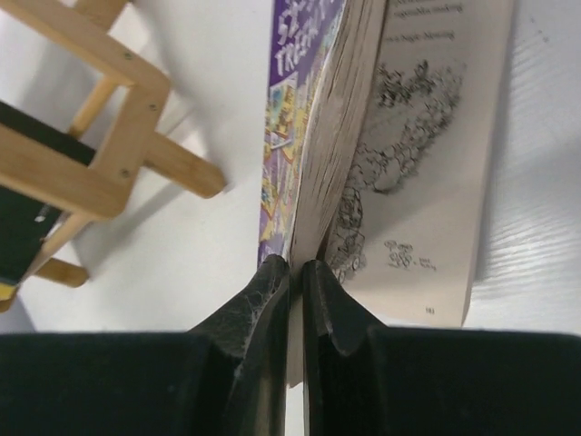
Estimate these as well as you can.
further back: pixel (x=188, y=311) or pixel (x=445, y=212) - Pixel (x=188, y=311)
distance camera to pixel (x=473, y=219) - 21.2 centimetres
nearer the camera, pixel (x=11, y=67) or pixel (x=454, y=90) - Pixel (x=454, y=90)
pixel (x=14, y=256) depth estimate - 38.4 centimetres
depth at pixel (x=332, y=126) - 13.5 centimetres
